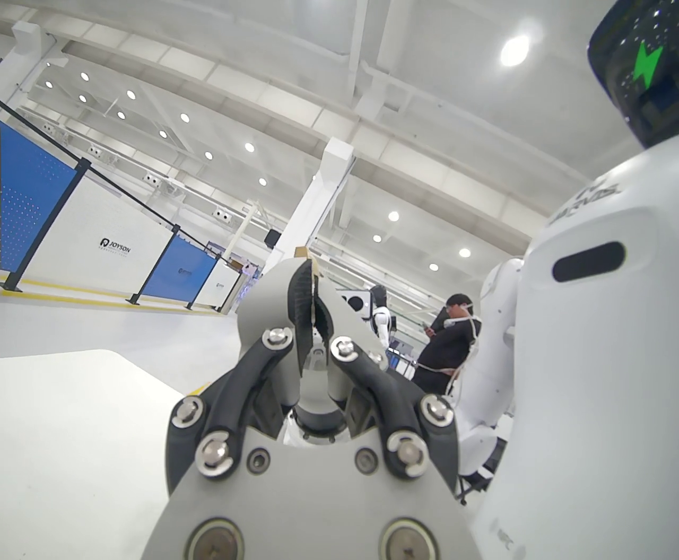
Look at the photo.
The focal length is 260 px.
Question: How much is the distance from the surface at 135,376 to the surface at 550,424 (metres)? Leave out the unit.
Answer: 0.774

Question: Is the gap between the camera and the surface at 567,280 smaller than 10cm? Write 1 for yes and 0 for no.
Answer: 0

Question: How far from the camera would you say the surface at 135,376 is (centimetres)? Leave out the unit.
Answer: 60.5

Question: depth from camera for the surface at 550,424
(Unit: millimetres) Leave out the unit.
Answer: 191

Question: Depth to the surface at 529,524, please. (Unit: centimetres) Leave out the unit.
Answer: 16.0

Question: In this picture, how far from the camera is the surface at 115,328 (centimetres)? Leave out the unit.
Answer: 222.4

